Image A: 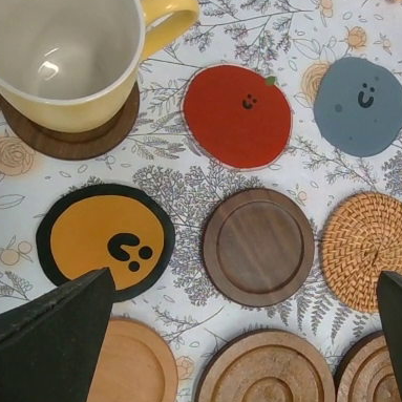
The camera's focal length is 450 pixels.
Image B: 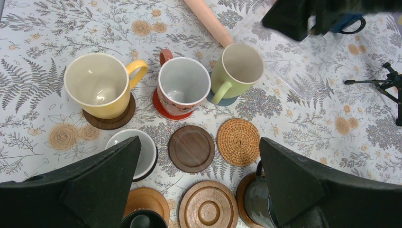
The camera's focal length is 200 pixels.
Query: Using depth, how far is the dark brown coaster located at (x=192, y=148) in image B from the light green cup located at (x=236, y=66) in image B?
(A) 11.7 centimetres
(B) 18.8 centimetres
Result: B
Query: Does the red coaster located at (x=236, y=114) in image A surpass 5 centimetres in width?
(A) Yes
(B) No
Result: A
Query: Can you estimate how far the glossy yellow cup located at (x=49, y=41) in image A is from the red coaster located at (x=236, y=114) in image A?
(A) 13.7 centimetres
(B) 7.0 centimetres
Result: A
